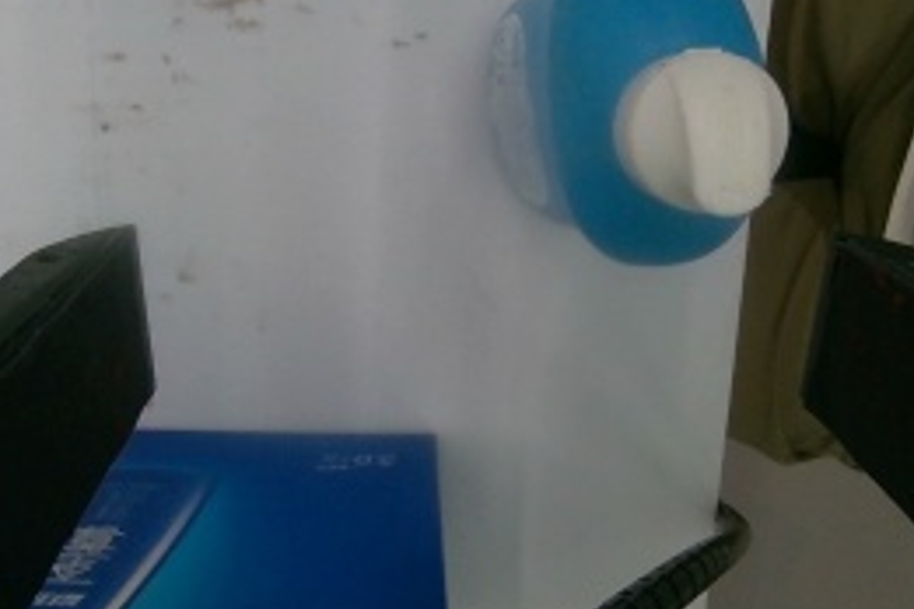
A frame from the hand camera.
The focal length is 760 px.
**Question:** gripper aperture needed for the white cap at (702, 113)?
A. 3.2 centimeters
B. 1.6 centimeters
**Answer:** A

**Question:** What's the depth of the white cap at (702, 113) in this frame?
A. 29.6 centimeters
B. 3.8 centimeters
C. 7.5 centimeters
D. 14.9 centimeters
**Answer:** D

